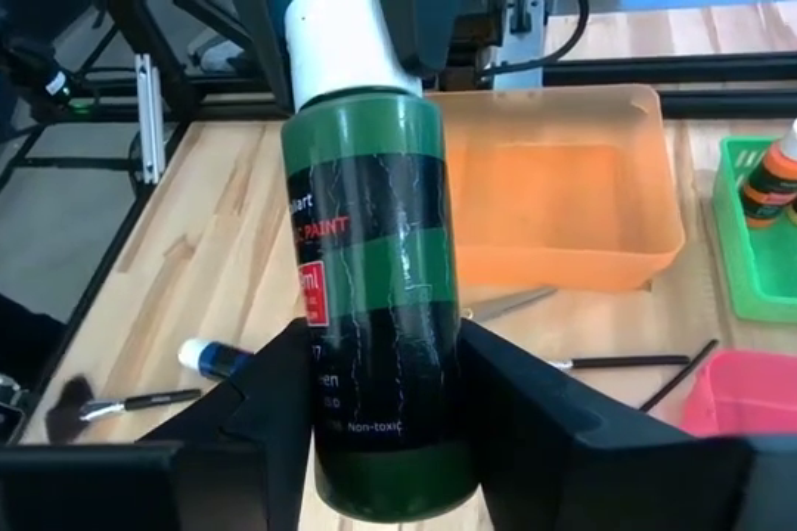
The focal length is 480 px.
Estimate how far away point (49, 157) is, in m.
2.16
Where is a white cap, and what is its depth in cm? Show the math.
Location: (346, 52)
Endpoints: (289, 56), (390, 43)
Span in pixels = sqrt((390 - 289)^2 + (56 - 43)^2) = 102 px
Real span ≈ 2.1 cm
Depth = focal length * real span / span in pixels = 480 * 2.1 / 102 = 9.9 cm
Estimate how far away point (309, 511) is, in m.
0.36
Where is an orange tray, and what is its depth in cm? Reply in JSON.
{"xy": [570, 164], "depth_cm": 48.2}
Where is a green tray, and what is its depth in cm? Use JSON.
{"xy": [780, 273], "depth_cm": 37.8}
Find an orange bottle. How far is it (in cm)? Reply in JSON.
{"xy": [772, 170], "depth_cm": 35.8}
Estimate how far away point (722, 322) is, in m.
0.37
